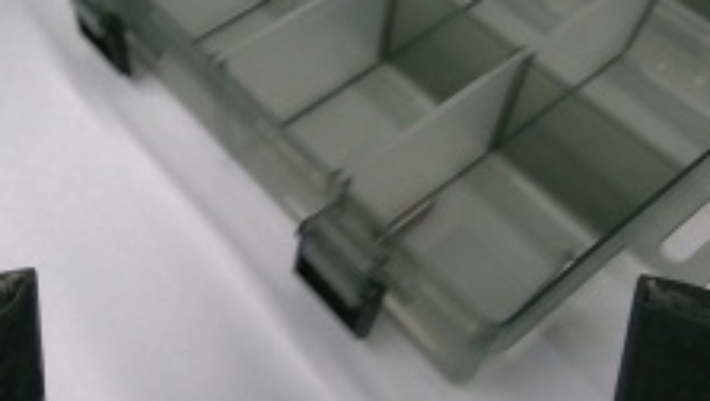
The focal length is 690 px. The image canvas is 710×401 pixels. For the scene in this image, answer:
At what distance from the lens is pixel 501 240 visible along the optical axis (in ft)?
0.664

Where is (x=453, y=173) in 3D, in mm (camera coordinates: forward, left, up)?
(210, -28, 8)

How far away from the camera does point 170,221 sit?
0.201m

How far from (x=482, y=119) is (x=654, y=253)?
5.7cm

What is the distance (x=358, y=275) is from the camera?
0.532 feet

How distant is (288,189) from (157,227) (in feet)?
0.145

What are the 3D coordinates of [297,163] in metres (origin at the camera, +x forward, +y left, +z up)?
(0.168, 0.014, 0.009)

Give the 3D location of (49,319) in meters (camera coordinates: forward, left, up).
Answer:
(0.182, 0.085, -0.033)

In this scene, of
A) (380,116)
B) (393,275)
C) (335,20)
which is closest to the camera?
(393,275)

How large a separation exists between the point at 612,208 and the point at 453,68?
59mm

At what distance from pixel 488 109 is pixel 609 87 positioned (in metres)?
0.063

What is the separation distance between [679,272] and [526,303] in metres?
0.040

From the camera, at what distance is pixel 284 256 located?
0.197 meters

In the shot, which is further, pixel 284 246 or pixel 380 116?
pixel 380 116

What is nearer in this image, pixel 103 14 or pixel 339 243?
pixel 339 243

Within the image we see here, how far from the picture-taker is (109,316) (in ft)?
0.602

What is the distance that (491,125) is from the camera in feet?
0.666

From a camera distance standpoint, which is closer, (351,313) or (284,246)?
(351,313)

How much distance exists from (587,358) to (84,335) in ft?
0.439

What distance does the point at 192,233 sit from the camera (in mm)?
199

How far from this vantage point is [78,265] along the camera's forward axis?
7.53 inches

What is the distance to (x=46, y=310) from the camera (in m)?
0.184

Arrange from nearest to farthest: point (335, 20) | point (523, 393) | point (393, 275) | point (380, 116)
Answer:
point (393, 275) → point (523, 393) → point (335, 20) → point (380, 116)
